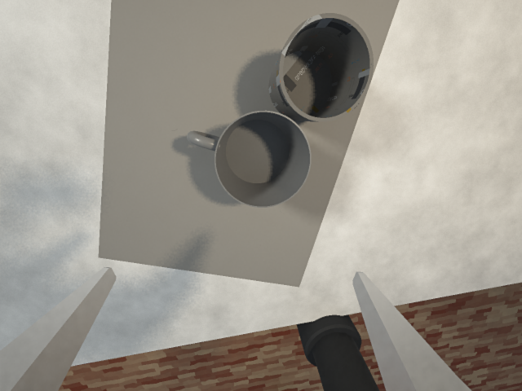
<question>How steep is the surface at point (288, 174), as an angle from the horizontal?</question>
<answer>85 deg.</answer>
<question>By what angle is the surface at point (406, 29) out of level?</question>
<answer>0 deg.</answer>
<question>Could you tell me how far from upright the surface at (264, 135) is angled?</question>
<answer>90 deg.</answer>
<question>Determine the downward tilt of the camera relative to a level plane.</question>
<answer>72 deg.</answer>
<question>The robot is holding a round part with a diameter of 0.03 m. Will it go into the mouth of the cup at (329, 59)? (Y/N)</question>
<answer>Y.</answer>
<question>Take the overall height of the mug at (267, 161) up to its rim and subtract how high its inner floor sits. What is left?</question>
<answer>0.07 m.</answer>
